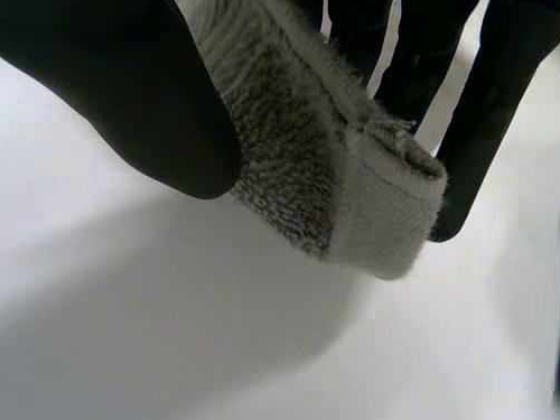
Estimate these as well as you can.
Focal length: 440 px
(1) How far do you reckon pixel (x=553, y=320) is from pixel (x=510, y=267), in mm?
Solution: It comes to 38 millimeters.
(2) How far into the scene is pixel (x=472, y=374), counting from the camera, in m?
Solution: 0.205 meters, roughly.
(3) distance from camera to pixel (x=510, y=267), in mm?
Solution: Its depth is about 252 millimeters.
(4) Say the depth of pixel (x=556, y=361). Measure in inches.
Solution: Its depth is about 9.0 inches.
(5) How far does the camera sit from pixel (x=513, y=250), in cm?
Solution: Depth: 26.0 centimeters.
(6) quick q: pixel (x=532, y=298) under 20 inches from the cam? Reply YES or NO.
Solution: YES
